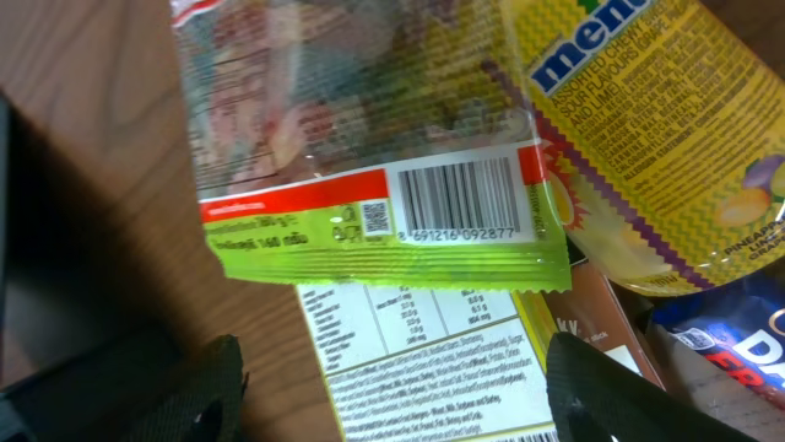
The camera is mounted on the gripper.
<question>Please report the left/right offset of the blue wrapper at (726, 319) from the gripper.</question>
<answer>3.9 inches right</answer>
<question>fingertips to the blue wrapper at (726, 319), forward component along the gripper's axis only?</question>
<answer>0.9 inches</answer>
